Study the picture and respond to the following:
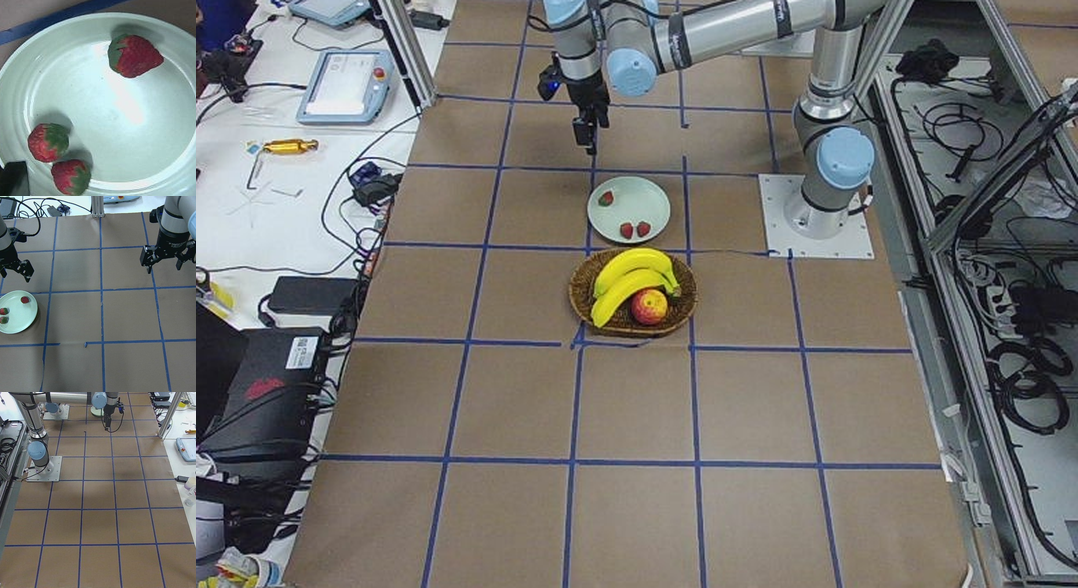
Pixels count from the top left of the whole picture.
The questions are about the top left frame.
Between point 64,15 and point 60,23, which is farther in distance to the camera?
point 64,15

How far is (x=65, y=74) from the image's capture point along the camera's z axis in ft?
1.012

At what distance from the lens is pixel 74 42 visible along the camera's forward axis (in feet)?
0.948

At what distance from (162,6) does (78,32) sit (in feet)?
0.206

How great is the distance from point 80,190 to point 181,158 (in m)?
0.088

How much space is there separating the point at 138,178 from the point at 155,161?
2.4 centimetres

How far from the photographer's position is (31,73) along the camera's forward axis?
304 mm

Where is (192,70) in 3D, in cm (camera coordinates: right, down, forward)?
(7.0, -2.1, 29.2)

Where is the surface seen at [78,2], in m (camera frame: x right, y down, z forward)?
(-0.014, -0.070, 0.286)

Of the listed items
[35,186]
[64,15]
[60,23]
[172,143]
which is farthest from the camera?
[35,186]

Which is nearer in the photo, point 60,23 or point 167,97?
point 60,23

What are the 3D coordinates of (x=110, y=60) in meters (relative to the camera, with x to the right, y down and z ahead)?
(0.009, -0.026, 0.280)

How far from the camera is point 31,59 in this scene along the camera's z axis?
0.294 metres

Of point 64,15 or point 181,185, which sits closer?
point 64,15

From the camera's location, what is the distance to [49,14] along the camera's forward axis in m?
0.293

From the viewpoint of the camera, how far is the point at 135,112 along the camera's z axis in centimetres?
32.3

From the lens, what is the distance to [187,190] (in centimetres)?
34.3

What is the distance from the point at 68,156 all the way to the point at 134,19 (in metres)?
0.142

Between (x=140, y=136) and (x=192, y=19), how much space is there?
10.7 centimetres

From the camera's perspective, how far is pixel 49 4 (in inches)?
11.38

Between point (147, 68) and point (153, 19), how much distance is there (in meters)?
0.036

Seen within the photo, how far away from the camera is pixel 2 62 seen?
31.7cm

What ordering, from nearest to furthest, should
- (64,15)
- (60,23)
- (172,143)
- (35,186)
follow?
(60,23), (64,15), (172,143), (35,186)
